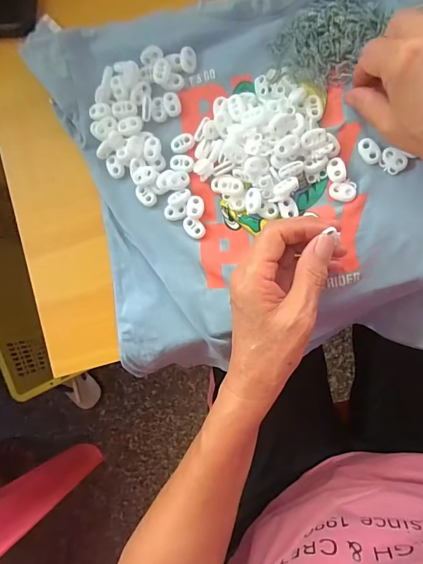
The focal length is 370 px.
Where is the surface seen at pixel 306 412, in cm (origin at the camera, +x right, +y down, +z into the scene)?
(10.6, 14.4, 39.7)

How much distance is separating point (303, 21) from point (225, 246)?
8.09 inches

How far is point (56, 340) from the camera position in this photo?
0.384 meters

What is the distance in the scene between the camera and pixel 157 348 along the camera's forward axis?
1.140 ft

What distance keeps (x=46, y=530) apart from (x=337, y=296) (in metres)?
1.061

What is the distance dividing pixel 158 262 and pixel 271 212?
0.113 m

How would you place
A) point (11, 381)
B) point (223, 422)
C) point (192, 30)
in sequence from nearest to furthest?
point (223, 422), point (192, 30), point (11, 381)

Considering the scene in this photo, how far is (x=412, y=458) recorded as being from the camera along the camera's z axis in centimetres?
35.7

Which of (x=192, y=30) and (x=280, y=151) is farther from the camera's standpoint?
(x=192, y=30)

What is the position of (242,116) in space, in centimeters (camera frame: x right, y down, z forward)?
(2.8, -14.1, 31.3)

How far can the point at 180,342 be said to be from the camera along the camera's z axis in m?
0.344

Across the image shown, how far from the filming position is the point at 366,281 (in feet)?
0.980

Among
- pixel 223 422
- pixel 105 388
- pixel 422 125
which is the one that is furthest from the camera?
pixel 105 388

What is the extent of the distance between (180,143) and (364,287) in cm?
20.9

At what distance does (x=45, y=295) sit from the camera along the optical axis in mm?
383

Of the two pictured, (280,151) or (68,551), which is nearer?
(280,151)

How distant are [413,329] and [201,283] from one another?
20.4 cm

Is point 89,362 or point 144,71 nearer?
point 144,71

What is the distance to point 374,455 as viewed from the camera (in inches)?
14.86

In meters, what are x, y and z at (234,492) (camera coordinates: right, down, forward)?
(0.019, 0.172, 0.296)

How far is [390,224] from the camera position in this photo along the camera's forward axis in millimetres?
299

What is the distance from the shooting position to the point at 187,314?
336 millimetres

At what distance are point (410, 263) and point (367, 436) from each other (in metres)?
0.209
